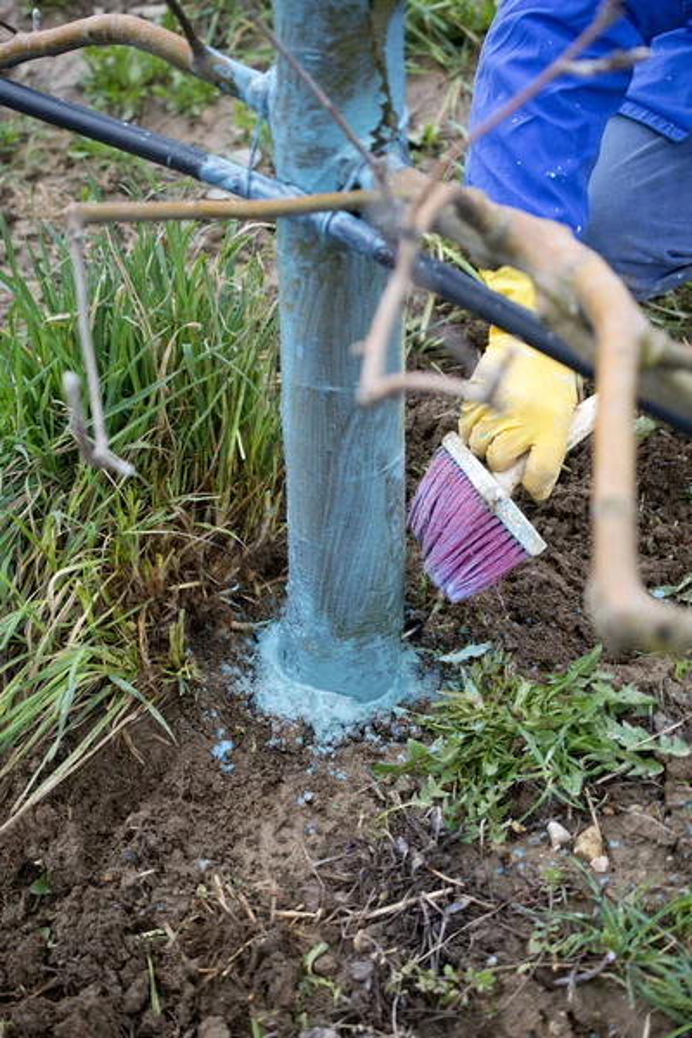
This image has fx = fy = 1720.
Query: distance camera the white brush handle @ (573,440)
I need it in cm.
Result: 142.6 centimeters
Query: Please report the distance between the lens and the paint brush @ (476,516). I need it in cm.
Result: 130.9 centimeters
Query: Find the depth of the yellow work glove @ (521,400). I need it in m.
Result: 1.403 meters
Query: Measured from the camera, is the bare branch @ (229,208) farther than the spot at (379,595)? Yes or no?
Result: no
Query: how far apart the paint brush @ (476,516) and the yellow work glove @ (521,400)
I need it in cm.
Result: 14.1 centimeters
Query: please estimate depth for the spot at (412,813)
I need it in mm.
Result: 1257 millimeters
